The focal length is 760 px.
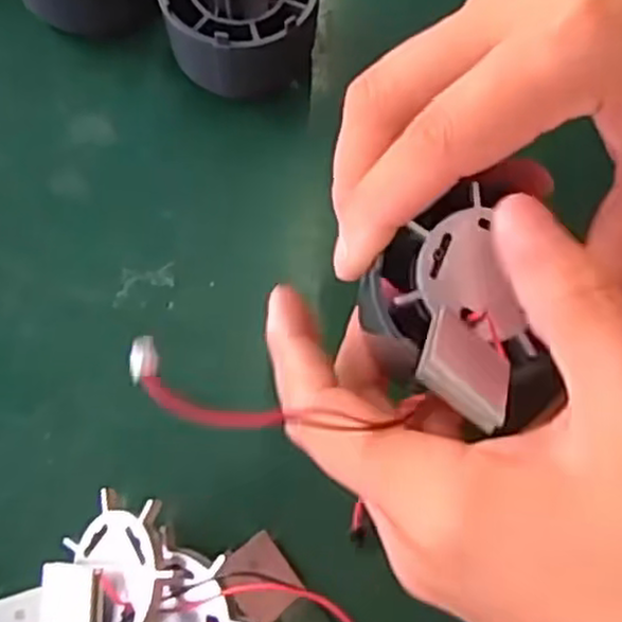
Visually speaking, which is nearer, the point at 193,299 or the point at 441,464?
the point at 441,464

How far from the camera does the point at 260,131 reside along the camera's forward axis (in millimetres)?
264

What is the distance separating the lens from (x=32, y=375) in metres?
0.239

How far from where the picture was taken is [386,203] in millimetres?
176

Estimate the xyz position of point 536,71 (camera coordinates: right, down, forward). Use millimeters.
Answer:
(49, -52, 158)

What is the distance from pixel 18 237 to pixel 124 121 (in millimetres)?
54

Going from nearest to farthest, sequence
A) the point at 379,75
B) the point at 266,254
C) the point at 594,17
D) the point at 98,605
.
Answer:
1. the point at 594,17
2. the point at 379,75
3. the point at 98,605
4. the point at 266,254

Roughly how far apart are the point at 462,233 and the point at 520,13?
53mm

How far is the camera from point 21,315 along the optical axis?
0.244m

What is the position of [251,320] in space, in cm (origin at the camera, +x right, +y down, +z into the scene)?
(-1.9, 0.2, 24.8)

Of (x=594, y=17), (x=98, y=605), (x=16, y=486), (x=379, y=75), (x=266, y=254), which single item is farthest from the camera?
(x=266, y=254)

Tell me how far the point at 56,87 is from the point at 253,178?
78 millimetres

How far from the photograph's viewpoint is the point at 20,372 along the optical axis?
23.9 centimetres

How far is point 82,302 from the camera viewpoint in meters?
0.246

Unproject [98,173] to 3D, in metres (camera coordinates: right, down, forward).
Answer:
(-0.073, -0.048, 0.259)

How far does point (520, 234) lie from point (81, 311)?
146 mm

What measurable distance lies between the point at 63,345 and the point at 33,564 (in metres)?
0.062

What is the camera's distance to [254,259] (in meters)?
0.253

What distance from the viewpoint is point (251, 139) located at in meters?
0.262

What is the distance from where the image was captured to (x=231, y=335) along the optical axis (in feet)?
0.808

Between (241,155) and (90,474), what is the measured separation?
0.371ft

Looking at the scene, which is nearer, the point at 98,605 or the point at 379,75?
the point at 379,75

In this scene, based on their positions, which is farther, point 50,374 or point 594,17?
point 50,374
